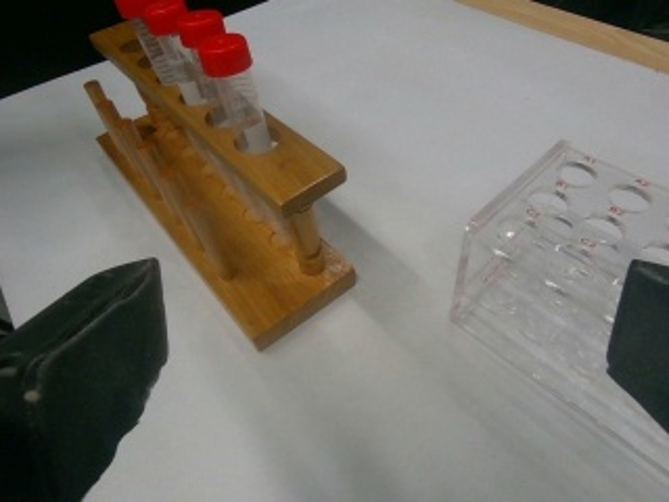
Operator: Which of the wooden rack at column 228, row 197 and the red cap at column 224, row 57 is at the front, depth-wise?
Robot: The red cap.
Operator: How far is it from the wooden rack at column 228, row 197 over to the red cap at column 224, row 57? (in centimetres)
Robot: 12.8 cm.
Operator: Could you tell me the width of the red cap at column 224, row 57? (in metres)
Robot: 0.019 m.
